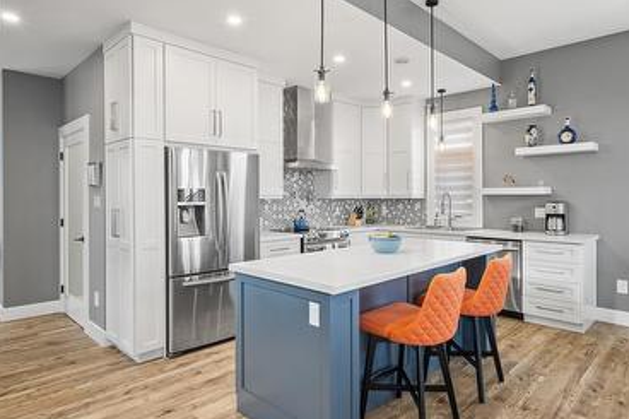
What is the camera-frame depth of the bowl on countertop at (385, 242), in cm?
292.0
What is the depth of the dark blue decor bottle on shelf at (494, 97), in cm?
500.6
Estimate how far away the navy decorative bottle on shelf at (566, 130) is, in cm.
443.8
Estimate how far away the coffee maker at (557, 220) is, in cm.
443.4
